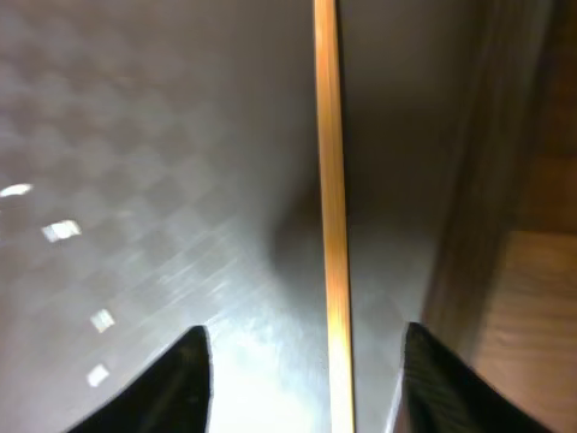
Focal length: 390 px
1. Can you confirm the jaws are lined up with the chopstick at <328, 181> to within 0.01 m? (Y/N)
N
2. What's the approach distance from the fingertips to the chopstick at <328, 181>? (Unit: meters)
About 0.048 m.
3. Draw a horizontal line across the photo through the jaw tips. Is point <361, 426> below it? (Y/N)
Y.
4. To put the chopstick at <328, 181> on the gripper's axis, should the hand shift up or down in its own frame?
Up.
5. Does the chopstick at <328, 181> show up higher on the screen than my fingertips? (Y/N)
Y.
